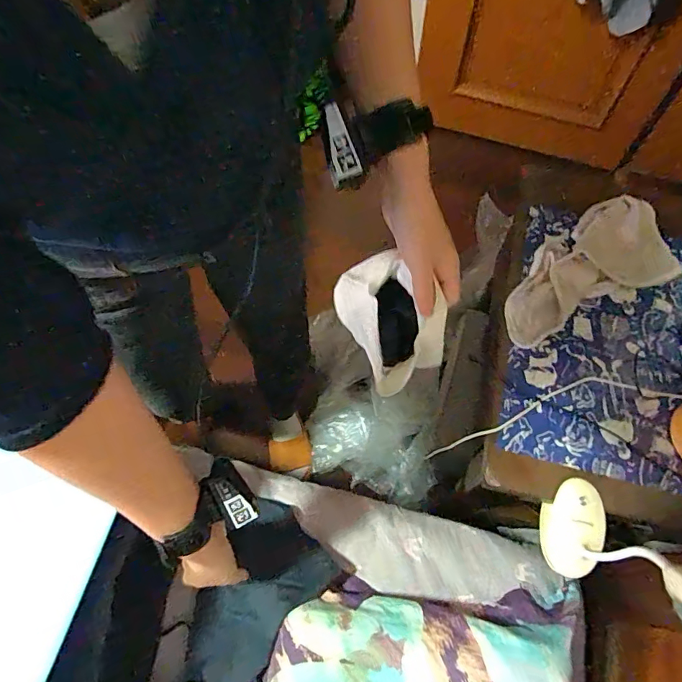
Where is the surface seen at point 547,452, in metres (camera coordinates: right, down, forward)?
(0.284, 0.153, 0.602)

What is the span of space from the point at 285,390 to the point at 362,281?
0.780m

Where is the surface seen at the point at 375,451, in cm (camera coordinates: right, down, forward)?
(9.2, 28.3, 116.6)

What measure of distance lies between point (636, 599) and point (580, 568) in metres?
0.092

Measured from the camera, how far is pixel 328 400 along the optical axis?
1.229 m

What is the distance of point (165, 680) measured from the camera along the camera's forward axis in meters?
0.558

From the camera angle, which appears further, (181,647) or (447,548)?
(447,548)

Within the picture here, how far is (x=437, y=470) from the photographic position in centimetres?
107.8

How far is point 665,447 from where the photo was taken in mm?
601

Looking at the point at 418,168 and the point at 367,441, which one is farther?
the point at 367,441

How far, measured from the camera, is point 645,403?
63.0 cm

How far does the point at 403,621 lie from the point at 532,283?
0.520 m

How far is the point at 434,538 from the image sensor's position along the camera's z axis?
654 mm

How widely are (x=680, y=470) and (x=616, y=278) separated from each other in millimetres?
308

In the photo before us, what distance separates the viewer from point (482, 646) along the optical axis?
50.1 centimetres

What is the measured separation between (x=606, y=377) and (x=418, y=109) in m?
0.474

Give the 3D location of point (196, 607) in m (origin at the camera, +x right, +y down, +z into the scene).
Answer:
(-0.186, 0.347, 0.603)

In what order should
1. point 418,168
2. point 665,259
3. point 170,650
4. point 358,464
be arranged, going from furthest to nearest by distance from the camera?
point 358,464 > point 665,259 > point 170,650 > point 418,168

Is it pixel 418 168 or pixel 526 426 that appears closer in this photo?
pixel 418 168

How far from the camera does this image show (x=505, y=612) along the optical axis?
57.1cm

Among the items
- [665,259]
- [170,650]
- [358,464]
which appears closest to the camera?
[170,650]

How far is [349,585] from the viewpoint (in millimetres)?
606

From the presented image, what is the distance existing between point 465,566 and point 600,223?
0.584m
